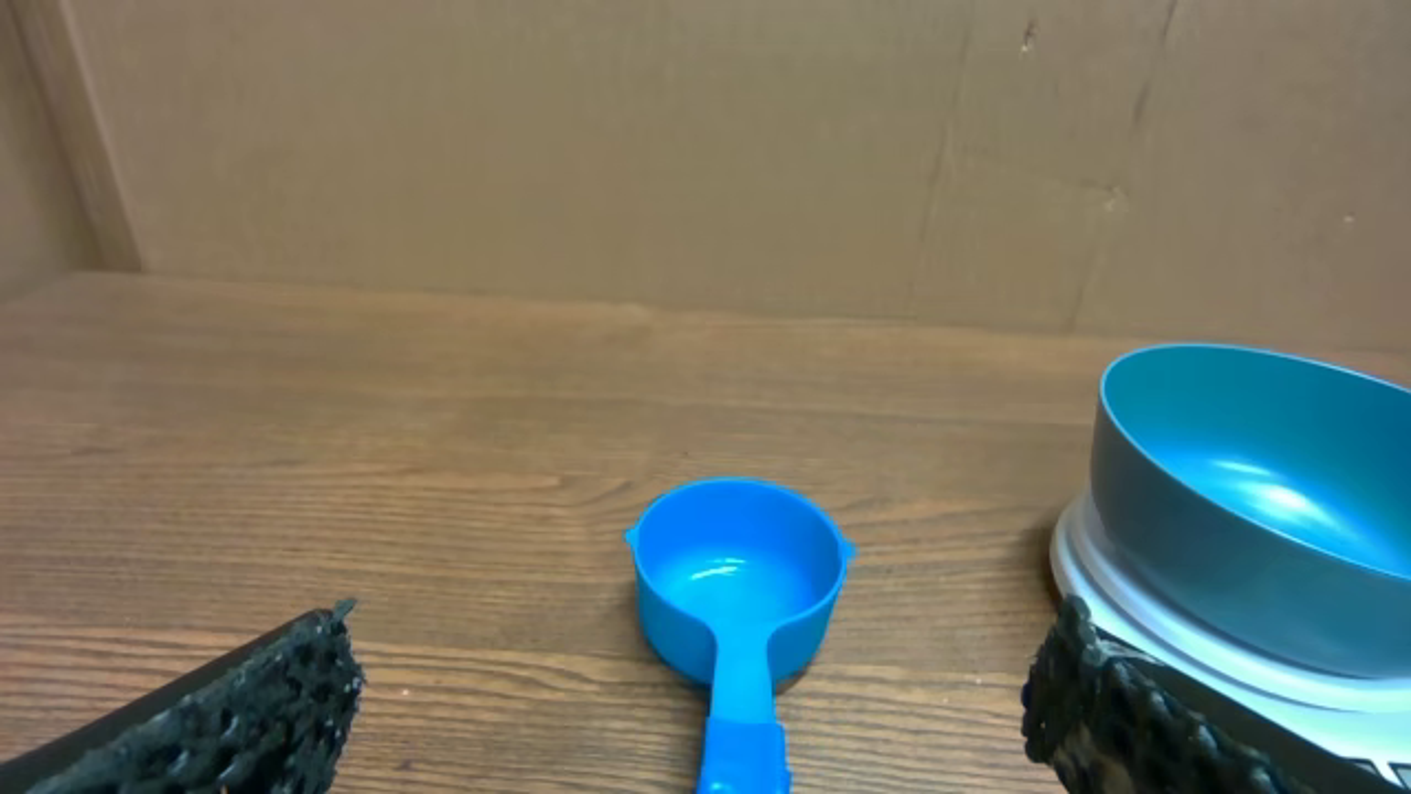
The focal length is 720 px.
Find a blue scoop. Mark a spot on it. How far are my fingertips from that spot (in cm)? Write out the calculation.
Where the fingertips would meet: pixel (701, 652), depth ~ 9.5 cm
Blue scoop: pixel (741, 552), depth ~ 33.4 cm
Forward = object depth - fingertip depth = 33.4 - 9.5 = 23.9 cm
Right of the fingertips ~ 1.6 cm
Down from the fingertips ~ 3.8 cm
Total distance = sqrt(forward**2 + right**2 + down**2) = sqrt(23.9**2 + 1.6**2 + 3.8**2) = 24.3 cm
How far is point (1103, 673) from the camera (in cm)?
8.4
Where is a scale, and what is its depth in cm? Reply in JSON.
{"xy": [1350, 713], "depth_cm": 25.8}
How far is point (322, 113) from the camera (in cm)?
54.1
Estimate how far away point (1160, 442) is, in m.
0.36
